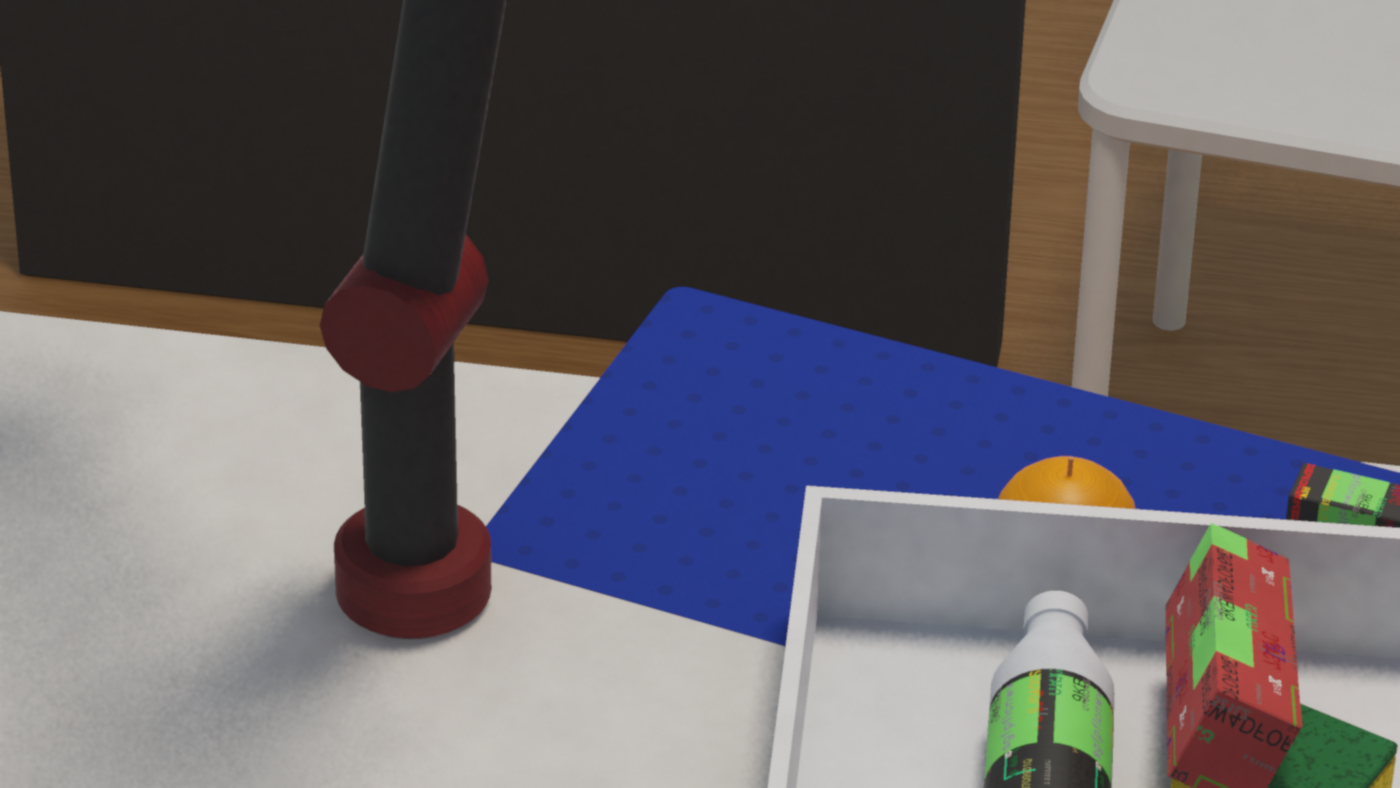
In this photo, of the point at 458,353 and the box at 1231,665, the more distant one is the point at 458,353.
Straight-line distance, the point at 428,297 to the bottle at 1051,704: 0.33 m.
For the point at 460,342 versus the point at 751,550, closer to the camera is the point at 751,550.
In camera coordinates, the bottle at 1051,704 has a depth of 1.95 m.
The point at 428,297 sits 1.97 m from the camera.
